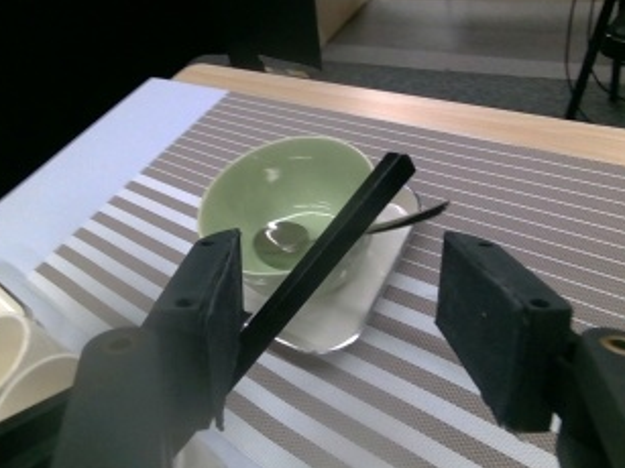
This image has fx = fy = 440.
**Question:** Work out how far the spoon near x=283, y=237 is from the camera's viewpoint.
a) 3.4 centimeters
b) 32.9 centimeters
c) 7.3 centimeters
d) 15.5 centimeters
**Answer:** b

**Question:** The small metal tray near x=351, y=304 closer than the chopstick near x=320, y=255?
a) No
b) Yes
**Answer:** a

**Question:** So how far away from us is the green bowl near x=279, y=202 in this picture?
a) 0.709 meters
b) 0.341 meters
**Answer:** b

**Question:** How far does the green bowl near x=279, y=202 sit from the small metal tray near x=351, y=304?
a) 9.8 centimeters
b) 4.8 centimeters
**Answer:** a

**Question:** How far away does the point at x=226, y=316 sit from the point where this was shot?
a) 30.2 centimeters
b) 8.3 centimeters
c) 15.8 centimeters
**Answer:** b

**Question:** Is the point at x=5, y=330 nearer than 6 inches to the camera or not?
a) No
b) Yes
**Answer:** a

